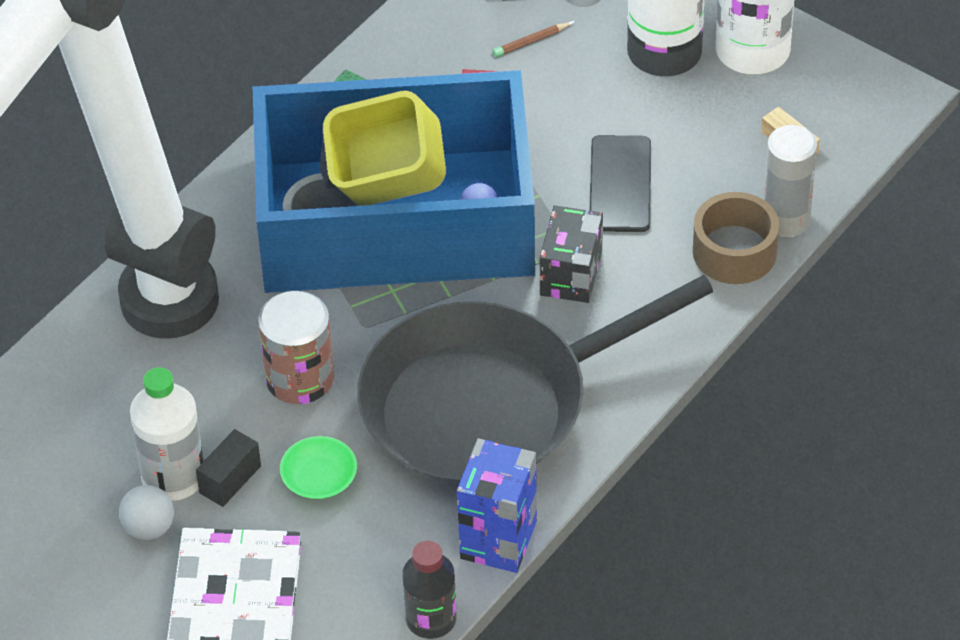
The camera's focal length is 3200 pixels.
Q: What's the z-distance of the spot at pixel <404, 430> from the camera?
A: 3.4 m.
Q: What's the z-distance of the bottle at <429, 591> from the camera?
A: 3.2 m.
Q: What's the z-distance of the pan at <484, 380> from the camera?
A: 3.4 m.
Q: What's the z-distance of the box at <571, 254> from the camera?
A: 3.5 m.
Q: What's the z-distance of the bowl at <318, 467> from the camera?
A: 3.4 m.
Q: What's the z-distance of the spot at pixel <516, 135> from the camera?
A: 3.5 m.
